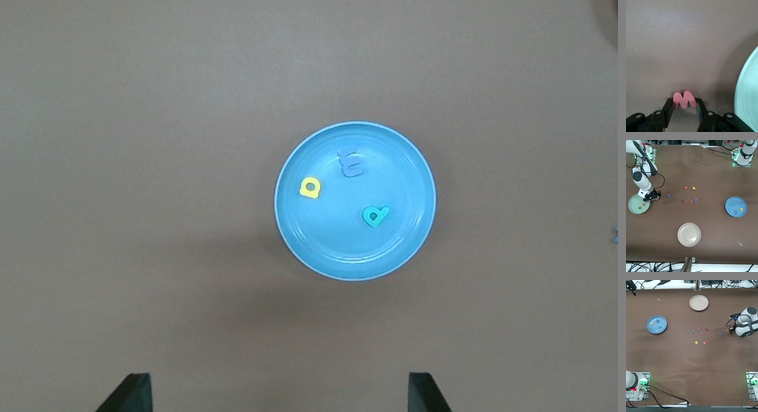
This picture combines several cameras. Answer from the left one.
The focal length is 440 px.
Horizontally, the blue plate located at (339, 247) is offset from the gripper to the right.
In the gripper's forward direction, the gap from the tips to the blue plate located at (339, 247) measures 40 centimeters.
